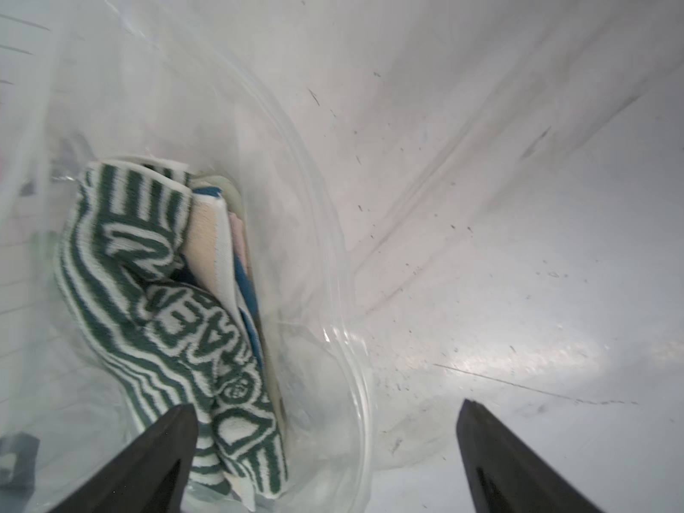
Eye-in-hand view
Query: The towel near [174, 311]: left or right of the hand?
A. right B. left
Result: B
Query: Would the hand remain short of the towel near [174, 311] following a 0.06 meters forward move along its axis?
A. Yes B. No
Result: A
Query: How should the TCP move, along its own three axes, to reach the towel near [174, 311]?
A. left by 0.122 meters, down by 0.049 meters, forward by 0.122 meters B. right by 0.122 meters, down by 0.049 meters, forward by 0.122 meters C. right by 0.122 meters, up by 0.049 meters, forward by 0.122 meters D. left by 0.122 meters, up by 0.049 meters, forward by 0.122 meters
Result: A
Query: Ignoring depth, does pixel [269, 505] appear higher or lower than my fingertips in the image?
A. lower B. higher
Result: A
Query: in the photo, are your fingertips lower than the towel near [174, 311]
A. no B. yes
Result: B
